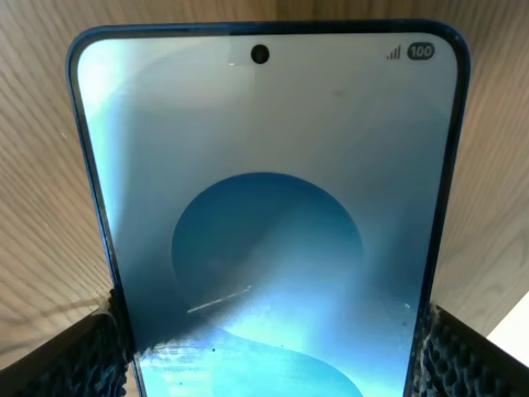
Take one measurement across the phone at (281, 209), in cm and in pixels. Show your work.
Real size ~ 7.8 cm
Opposite edges: (97, 213), (446, 206)
Size in the image = sqrt((446 - 97)**2 + (213 - 206)**2) = 349 px
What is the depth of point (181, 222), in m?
0.081
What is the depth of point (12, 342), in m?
0.248
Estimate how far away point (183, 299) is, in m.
0.088
